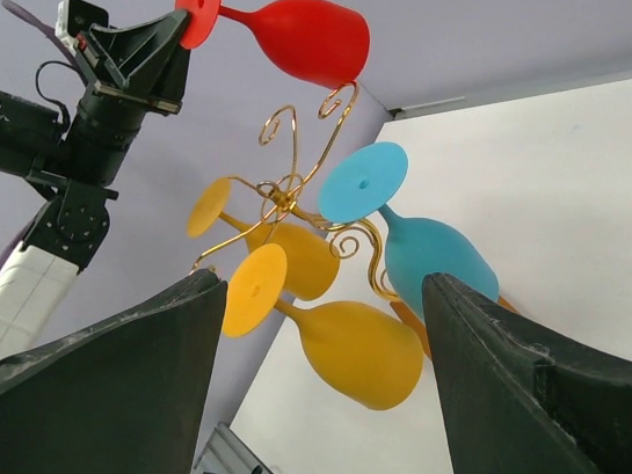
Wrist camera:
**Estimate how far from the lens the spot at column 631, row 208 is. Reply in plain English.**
Looks like 0.509 m.

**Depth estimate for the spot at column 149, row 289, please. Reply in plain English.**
0.779 m from the camera.

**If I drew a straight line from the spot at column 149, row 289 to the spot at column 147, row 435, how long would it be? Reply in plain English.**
I'd say 0.735 m.

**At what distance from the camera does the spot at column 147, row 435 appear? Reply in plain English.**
About 0.090 m from the camera.

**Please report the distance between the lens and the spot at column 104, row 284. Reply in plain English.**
Approximately 0.739 m.

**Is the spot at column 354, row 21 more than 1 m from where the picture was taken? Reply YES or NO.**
NO

